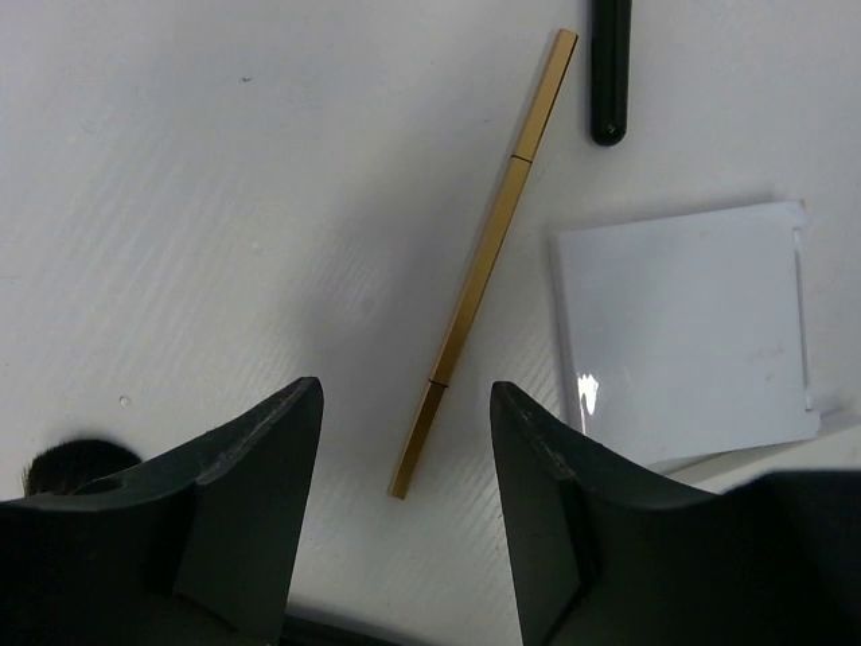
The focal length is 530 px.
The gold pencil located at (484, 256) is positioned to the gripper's right.
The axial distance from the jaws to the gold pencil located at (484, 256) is 4 cm.
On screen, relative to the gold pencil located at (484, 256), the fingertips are lower.
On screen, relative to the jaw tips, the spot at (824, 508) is lower.
